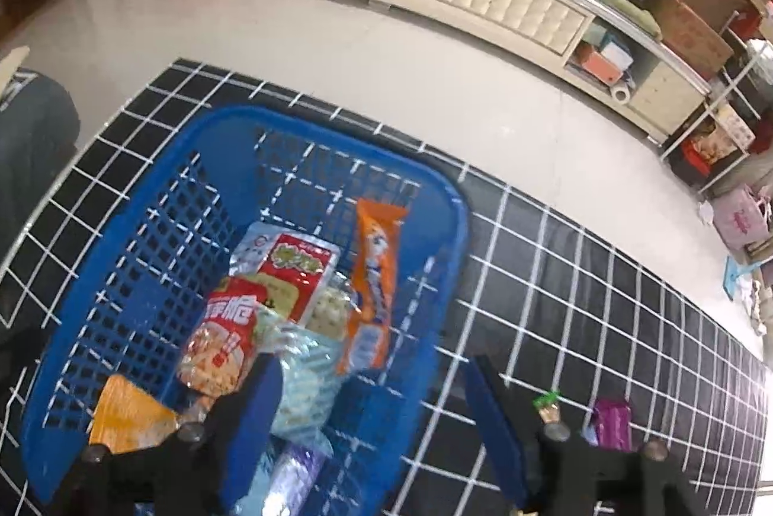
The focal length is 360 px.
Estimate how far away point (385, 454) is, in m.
0.14
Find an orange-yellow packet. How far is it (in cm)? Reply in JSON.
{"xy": [379, 220], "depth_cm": 21.1}
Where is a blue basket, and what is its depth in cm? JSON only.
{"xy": [238, 167], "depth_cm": 22.8}
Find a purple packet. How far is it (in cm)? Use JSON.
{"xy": [297, 467], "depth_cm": 21.0}
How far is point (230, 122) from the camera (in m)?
0.20
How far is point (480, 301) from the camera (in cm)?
30.6
